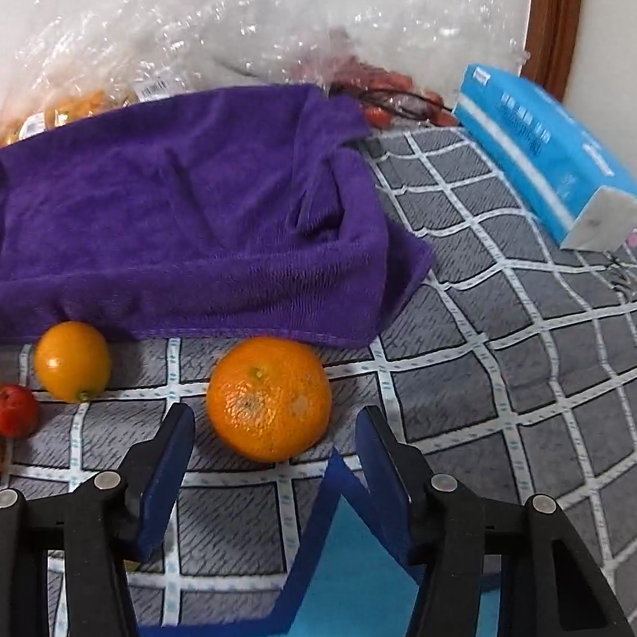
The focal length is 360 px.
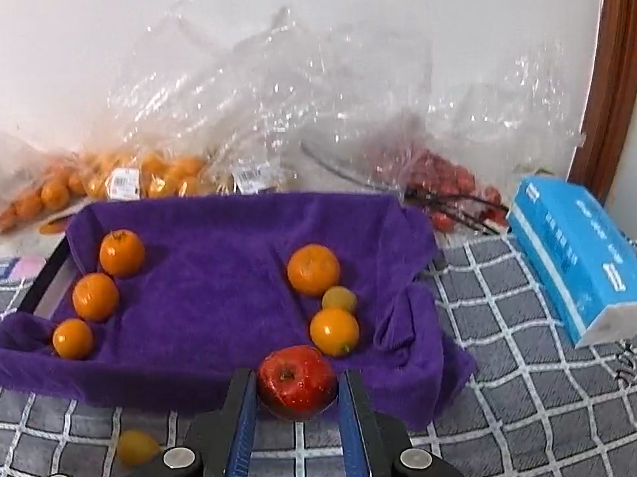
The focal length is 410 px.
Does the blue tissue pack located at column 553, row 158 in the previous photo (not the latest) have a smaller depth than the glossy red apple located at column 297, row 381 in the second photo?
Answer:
No.
